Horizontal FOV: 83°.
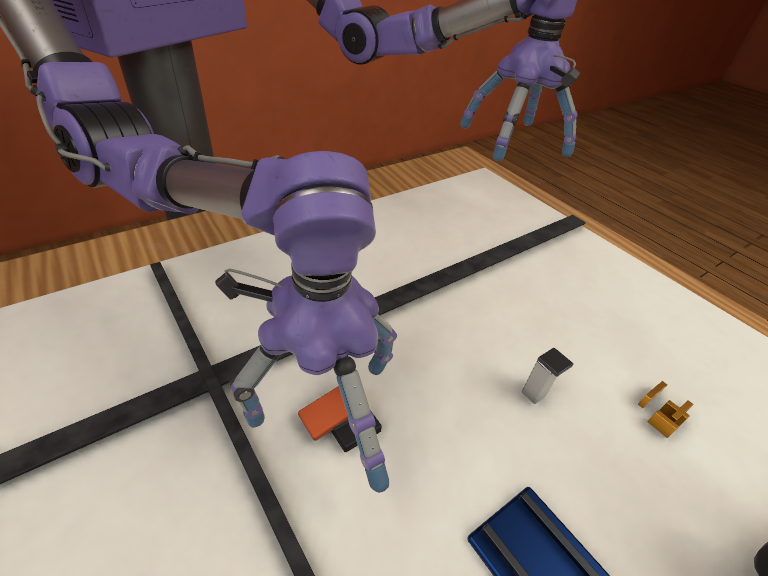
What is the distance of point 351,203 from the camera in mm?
347

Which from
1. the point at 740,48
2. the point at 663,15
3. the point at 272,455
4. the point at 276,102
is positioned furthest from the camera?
the point at 740,48

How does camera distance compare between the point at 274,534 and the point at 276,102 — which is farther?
the point at 276,102

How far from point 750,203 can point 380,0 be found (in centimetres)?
279.3

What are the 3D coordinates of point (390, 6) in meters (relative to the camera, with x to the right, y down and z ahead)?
(0.035, -1.533, 2.349)

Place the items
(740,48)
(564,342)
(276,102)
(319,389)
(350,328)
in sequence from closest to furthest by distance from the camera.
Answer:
(350,328) < (319,389) < (564,342) < (276,102) < (740,48)

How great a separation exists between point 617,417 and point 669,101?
520.6cm

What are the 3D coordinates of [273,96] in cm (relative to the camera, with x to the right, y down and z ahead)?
(-58.2, -100.8, 227.1)

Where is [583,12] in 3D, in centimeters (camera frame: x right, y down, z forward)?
(150.3, -207.5, 324.9)

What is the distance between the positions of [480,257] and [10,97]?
6.404 feet

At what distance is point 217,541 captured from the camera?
0.48m

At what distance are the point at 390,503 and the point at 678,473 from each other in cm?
39.8

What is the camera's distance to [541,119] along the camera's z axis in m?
3.74

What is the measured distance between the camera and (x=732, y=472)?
595 millimetres

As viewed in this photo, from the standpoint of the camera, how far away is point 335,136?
2.64m

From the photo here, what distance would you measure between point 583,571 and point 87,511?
22.26 inches

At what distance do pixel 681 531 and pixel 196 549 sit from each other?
22.69 inches

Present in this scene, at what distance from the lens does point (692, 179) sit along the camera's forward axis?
3.18 meters

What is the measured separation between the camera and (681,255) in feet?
7.96

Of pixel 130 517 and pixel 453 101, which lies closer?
pixel 130 517

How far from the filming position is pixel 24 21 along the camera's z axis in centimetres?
55.1

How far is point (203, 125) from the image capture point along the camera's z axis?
3.323 ft
